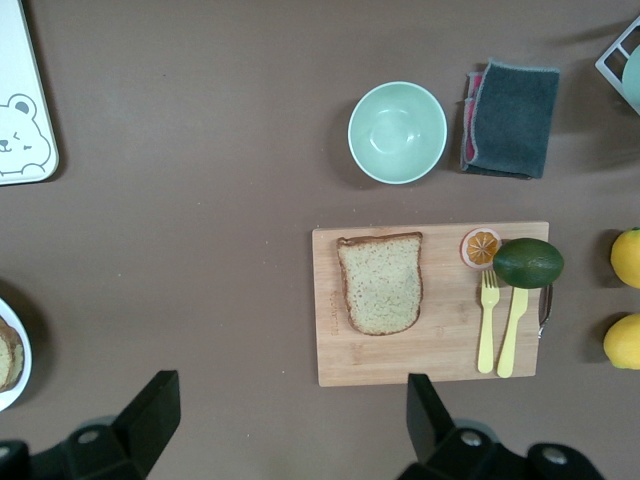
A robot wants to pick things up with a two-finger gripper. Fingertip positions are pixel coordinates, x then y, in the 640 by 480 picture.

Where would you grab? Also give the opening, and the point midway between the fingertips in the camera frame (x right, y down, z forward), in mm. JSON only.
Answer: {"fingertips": [[524, 231], [525, 290]], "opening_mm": 83, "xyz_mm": [268, 26, 508]}

